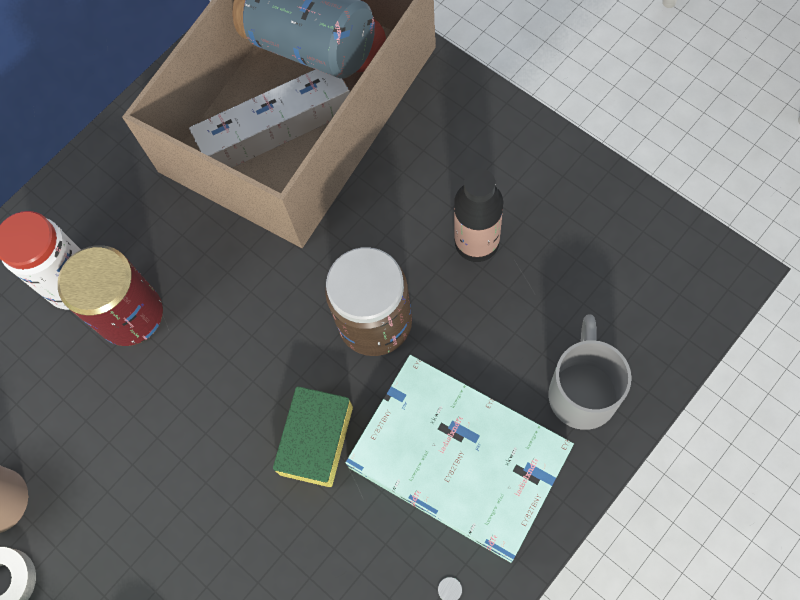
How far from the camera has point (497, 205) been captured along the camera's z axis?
0.890 m

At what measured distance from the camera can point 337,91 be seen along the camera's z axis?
40.10 inches

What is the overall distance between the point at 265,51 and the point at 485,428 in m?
0.534

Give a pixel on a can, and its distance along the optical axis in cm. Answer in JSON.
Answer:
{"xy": [110, 295], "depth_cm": 88.0}

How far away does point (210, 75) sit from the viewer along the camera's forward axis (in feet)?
3.418

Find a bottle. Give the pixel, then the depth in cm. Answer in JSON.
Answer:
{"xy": [478, 216], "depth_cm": 88.8}

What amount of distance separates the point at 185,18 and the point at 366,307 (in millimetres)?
923

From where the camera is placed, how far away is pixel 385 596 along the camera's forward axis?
2.865ft

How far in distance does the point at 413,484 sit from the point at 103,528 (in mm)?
318

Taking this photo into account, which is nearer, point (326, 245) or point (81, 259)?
point (81, 259)

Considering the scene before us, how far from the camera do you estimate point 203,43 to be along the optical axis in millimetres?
998

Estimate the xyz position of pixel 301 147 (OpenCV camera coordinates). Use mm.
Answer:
(-114, -177, 1046)

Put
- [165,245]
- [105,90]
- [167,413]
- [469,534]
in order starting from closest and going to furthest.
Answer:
[469,534] < [167,413] < [165,245] < [105,90]

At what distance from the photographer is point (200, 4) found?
5.134 ft

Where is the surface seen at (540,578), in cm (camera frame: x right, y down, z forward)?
(13.5, 26.8, 87.0)

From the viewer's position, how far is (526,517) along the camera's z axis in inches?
33.92

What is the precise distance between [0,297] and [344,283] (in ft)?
1.375

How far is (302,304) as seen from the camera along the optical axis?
0.983 metres

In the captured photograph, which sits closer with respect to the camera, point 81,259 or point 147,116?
point 81,259
